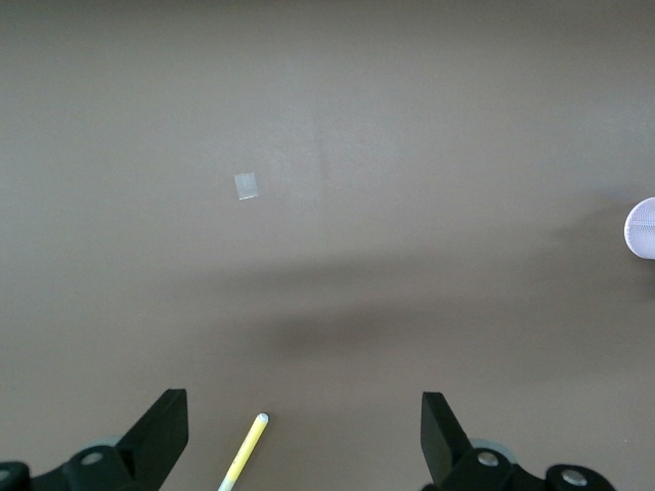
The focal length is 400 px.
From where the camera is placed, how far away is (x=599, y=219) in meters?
0.506

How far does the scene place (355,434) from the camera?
1.745ft

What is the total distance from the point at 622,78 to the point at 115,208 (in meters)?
0.641

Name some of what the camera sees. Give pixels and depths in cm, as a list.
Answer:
- pen (244,453): 51.8 cm

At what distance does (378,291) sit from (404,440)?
21.2 cm

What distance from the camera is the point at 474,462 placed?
10.3cm

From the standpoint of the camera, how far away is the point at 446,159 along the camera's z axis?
19.22 inches

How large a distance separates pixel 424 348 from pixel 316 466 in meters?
0.219

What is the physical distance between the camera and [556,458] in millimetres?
549

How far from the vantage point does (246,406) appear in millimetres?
521

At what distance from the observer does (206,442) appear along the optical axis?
1.723 feet

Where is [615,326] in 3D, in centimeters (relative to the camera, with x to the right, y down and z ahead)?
(38.2, 10.3, 52.7)

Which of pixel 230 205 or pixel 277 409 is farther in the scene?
pixel 277 409

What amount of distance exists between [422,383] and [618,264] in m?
0.301

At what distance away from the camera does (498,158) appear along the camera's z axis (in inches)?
19.31

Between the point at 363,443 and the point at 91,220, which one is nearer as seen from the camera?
the point at 91,220

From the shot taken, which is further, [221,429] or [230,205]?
[221,429]

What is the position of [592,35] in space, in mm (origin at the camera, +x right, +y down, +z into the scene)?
(316, -259, 475)
